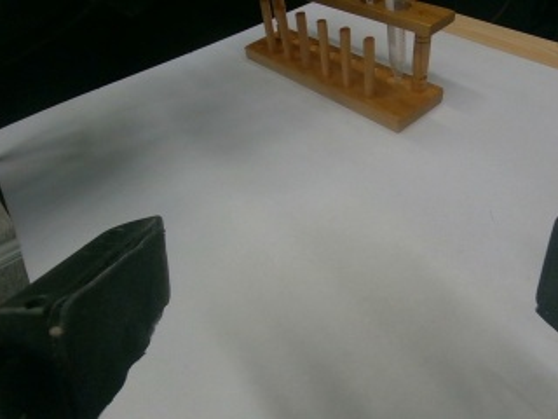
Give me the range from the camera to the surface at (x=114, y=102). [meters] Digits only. 0.451
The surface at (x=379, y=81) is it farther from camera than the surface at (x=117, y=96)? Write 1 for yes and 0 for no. 0
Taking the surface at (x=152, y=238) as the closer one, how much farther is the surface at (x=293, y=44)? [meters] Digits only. 0.351
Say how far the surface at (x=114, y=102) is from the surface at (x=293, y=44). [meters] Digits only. 0.216
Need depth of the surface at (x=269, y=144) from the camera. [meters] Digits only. 0.355
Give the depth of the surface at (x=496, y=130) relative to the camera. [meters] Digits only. 0.318
